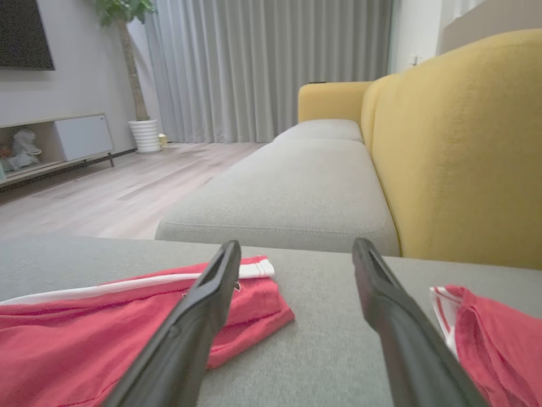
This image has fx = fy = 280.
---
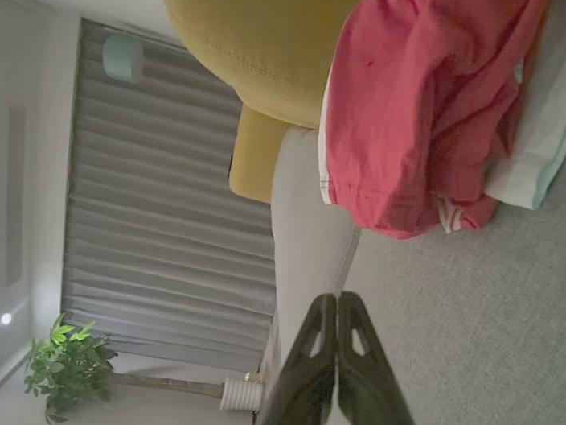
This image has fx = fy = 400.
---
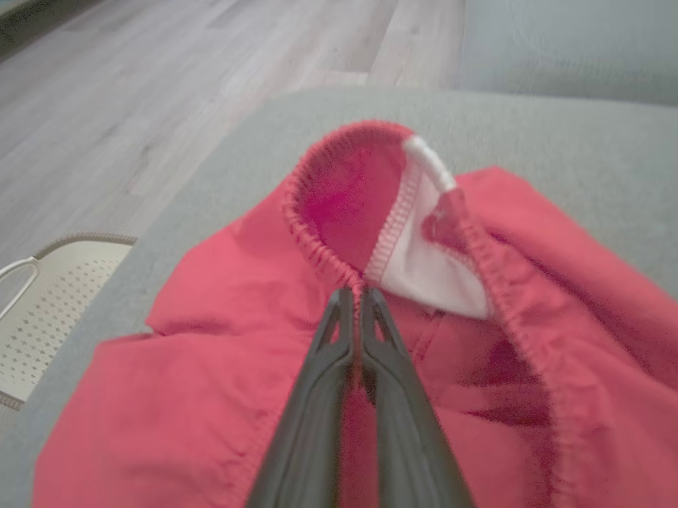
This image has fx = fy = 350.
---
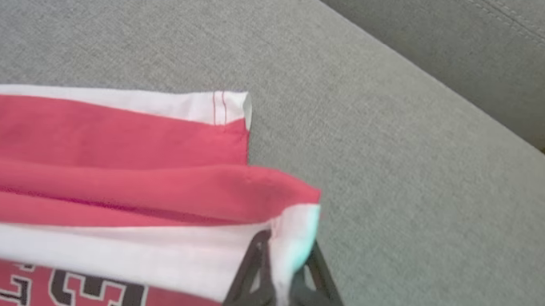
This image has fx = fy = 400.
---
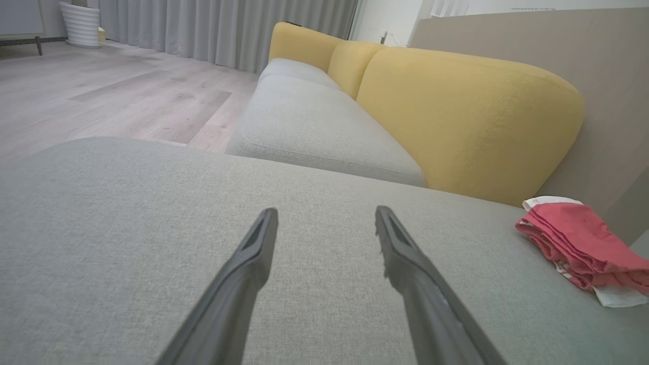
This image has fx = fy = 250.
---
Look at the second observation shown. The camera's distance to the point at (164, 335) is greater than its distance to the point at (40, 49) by 0.59 m.
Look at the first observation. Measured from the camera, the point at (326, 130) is 1.90 m away.
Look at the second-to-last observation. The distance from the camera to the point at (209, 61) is 0.22 m.
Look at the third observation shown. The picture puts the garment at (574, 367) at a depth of 0.10 m.
